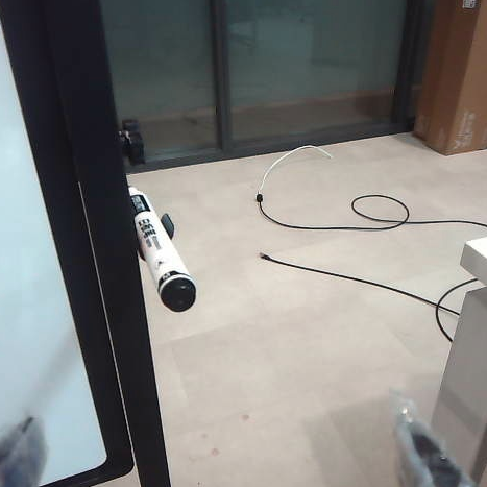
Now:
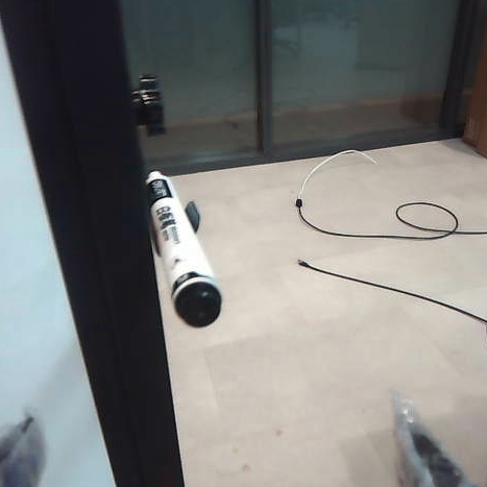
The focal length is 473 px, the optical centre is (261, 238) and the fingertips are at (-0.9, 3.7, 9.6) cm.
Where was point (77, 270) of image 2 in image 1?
[75, 273]
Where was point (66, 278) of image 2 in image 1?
[66, 280]
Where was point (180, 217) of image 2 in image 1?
[158, 226]
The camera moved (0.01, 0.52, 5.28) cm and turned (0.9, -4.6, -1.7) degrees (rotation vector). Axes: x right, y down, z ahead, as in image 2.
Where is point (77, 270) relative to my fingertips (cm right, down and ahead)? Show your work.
In image 1: (75, 273)
Lens distortion: small
With the camera's turn undone = (75, 273) rotated by (-0.9, 4.6, 1.7) degrees = (116, 275)
Disparity in x = 116 - 77 = 39 px
Pixels from centre = 116 - 261 = -145 px
Depth = (focal length * move right - pixels from centre * move ahead) / disparity = (473 * 0.01 - (-145) * 5.28) / 39 = (4.73 - (-765.6)) / 39 = 770.33 / 39 = 19.8 cm
Right of the camera = (x - centre x) * depth / focal length = (77 - 261) * 19.8 / 473 = -7.7 cm
Down from the camera = (y - centre y) * depth / focal length = (270 - 238) * 19.8 / 473 = 1.3 cm
From the fingertips = (right, down, depth) - fingertips = (-7.7, 1.3, 19.8) - (-0.9, 3.7, 9.6) = (-6.8, -2.4, 10.2) cm
Would closing now pinch that exact spot? no
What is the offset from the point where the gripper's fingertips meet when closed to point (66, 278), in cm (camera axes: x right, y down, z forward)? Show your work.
In image 1: (66, 280)
Lens distortion: small
With the camera's turn undone = (66, 280) rotated by (-0.9, 4.6, 1.7) degrees = (108, 281)
Disparity in x = 108 - 66 = 42 px
Pixels from centre = 108 - 261 = -153 px
Depth = (focal length * move right - pixels from centre * move ahead) / disparity = (473 * 0.01 - (-153) * 5.28) / 42 = (4.73 - (-807.84)) / 42 = 812.57 / 42 = 19.3 cm
Right of the camera = (x - centre x) * depth / focal length = (66 - 261) * 19.3 / 473 = -8.0 cm
Down from the camera = (y - centre y) * depth / focal length = (278 - 238) * 19.3 / 473 = 1.6 cm
From the fingertips = (right, down, depth) - fingertips = (-8.0, 1.6, 19.3) - (-0.9, 3.7, 9.6) = (-7.1, -2.1, 9.7) cm
Would closing now pinch that exact spot? no
